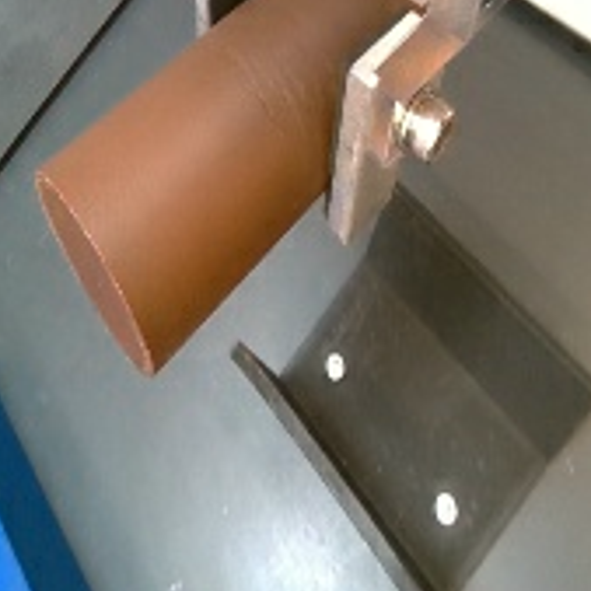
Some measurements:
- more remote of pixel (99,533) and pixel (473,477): pixel (99,533)
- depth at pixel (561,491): 27 centimetres
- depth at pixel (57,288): 37 centimetres
